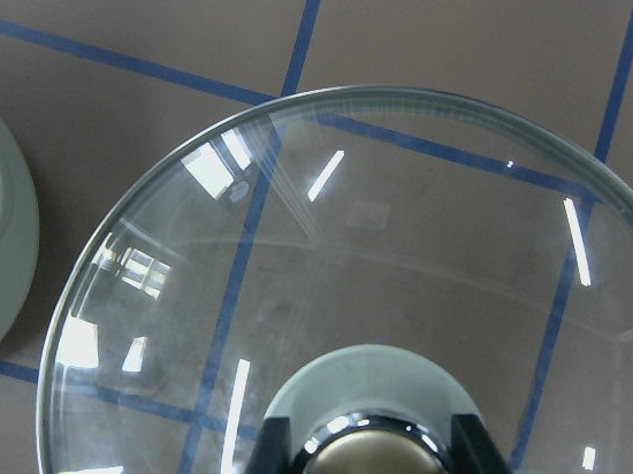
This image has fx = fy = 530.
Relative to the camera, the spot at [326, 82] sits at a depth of 390 millimeters.
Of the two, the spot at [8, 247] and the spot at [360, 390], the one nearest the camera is the spot at [360, 390].
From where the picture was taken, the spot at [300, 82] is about 390 millimeters away.
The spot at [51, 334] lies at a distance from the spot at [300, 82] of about 259 millimeters.
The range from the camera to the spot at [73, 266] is 388 millimeters.
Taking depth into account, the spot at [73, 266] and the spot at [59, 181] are 62 millimeters apart.
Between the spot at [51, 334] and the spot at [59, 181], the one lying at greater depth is the spot at [59, 181].
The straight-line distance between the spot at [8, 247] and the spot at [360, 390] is 273 millimeters.
